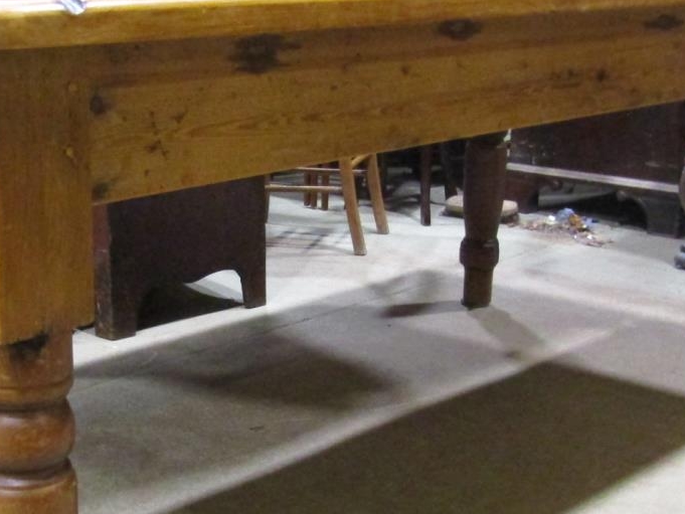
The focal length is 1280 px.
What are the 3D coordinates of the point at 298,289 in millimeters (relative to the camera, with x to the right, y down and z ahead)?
(-94, 68, 2697)

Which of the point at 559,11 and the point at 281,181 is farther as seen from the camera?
the point at 281,181

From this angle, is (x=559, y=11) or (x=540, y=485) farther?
(x=540, y=485)

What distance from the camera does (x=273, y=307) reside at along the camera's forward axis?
2.55 meters

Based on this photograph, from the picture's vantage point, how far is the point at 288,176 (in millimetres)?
3903

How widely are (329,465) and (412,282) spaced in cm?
105

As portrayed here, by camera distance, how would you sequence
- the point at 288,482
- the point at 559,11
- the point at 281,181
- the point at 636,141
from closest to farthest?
the point at 559,11 → the point at 288,482 → the point at 636,141 → the point at 281,181

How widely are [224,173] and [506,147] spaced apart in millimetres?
1660

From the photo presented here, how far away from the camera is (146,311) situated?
247cm

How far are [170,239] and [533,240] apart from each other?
116 centimetres

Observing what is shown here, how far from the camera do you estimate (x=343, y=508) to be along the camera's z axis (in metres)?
1.61

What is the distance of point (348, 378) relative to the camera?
2116 mm

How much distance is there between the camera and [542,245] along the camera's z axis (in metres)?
3.14

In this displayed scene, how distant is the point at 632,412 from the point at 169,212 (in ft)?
2.91

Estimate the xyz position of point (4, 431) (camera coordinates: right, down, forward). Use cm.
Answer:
(-24, 12, 89)

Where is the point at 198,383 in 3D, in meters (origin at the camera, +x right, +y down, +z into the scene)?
(-0.23, 0.21, 2.06)

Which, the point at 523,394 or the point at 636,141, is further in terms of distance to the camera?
the point at 636,141

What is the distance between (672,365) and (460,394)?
419mm

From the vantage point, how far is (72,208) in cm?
88

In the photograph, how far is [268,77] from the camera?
1033mm

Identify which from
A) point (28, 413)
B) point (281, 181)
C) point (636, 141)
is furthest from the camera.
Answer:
point (281, 181)

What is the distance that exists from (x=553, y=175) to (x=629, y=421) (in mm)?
1448

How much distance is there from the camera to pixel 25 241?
2.78 feet
